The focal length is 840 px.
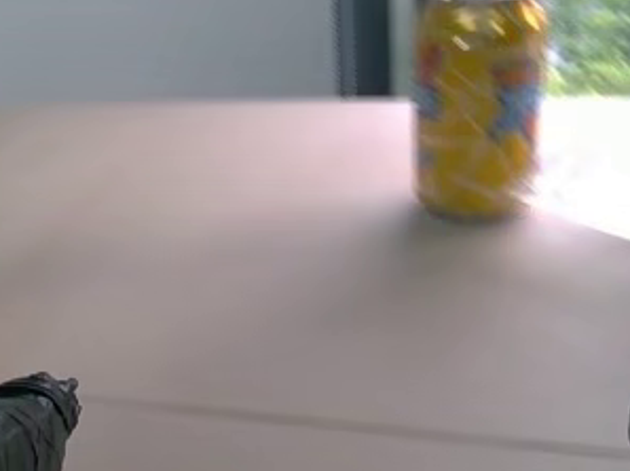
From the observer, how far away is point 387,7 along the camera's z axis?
84.4cm

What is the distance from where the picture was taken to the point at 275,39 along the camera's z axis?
32.94 inches

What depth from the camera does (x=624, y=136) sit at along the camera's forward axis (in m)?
0.503

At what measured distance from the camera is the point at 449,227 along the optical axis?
0.445 meters

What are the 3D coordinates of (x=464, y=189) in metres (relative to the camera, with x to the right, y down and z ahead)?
(0.076, -0.023, 0.439)

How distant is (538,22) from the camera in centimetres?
41.7

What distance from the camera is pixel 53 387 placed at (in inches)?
3.65

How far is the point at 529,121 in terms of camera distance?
1.407 ft

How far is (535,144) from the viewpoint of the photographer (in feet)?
1.435

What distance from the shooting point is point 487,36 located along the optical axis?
41.1cm

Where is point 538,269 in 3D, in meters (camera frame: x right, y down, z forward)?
(0.105, 0.017, 0.399)
